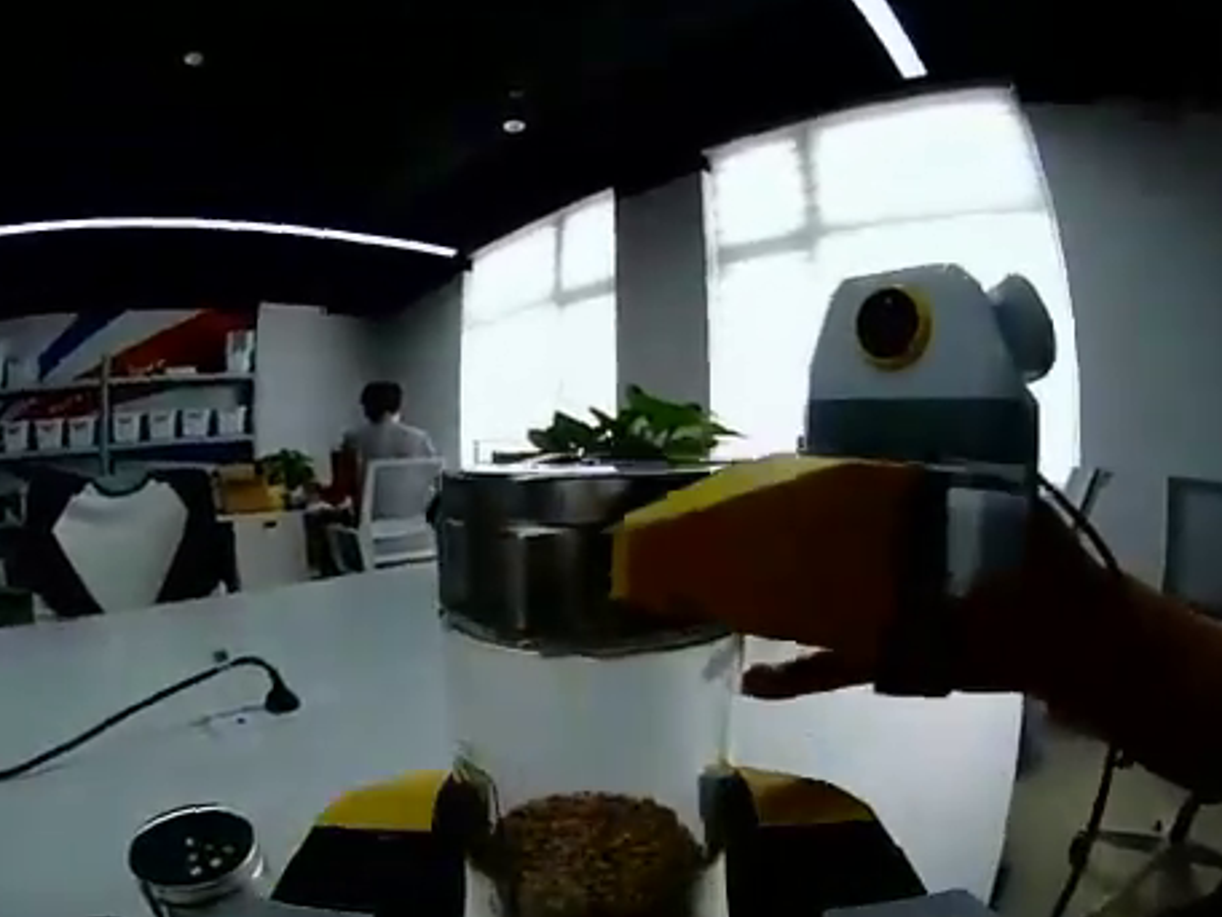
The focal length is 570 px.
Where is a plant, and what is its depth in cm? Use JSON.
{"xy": [655, 427], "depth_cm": 96.0}
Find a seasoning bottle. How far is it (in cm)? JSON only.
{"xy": [590, 706], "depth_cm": 7.8}
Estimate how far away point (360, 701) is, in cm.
53.2
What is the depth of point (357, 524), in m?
2.549
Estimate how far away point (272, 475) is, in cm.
279.9
